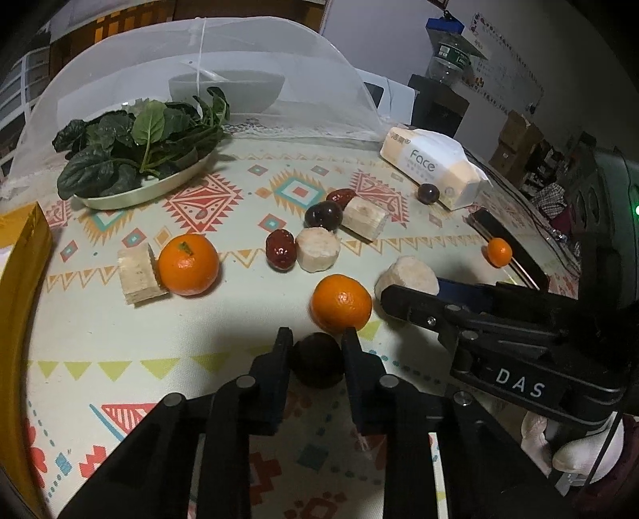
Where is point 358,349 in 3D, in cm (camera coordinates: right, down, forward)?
(1.7, 3.4, 10.0)

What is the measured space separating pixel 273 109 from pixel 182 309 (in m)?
0.295

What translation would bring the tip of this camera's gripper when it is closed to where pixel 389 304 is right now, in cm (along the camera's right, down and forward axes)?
(4.3, -1.5, 0.9)

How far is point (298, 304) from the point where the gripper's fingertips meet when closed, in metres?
0.028

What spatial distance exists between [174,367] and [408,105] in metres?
1.106

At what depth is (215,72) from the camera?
30.7cm

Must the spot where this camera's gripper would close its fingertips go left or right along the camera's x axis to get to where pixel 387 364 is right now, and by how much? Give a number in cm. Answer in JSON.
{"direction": "right", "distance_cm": 4.3}

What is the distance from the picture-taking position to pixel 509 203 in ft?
1.419

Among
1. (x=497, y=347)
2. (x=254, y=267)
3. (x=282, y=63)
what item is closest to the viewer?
(x=497, y=347)

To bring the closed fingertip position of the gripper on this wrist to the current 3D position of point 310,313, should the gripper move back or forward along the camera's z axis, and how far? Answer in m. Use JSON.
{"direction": "forward", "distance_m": 0.019}

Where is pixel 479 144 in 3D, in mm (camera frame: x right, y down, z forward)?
(1595, -1241, 1782)

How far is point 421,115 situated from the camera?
116.1cm

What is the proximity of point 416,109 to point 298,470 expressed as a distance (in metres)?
1.664

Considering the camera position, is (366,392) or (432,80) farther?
(432,80)

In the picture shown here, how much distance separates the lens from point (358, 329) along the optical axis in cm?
13.1

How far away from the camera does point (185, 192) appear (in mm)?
197

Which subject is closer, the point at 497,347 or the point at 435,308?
the point at 497,347

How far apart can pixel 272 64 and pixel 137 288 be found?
392 millimetres

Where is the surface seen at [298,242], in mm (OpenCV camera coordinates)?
(-12, -19, 160)

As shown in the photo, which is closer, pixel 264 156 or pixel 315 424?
pixel 315 424

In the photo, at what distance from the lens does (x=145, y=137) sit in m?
0.155

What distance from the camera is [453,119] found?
1180mm

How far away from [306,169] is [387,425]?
0.263 m

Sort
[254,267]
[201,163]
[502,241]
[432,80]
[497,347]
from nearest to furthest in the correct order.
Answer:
[497,347] → [254,267] → [201,163] → [502,241] → [432,80]

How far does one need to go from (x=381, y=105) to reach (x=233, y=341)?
0.987 m

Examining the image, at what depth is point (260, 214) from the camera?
19.7cm

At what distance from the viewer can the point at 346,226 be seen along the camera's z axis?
0.648 ft
